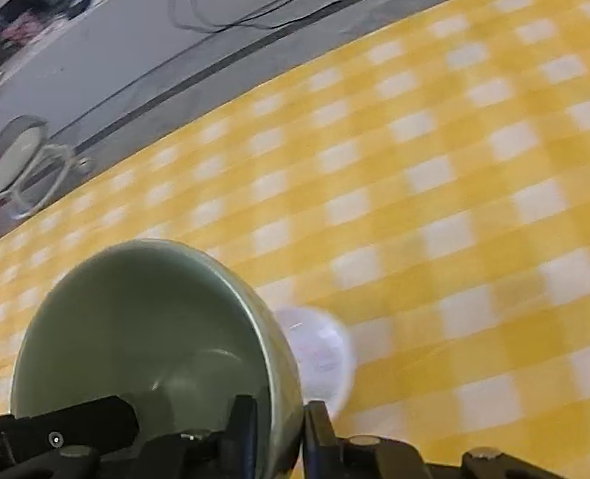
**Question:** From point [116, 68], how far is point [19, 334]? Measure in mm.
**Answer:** Best guess: 1399 millimetres.

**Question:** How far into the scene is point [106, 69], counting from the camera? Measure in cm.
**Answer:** Depth: 172.9 centimetres.

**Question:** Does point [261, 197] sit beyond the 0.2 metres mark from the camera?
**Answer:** yep

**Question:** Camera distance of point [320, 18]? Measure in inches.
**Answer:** Point [320, 18] sits about 55.7 inches away.

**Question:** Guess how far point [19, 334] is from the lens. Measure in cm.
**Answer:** That's 53.5 centimetres.

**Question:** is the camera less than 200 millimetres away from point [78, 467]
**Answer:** yep

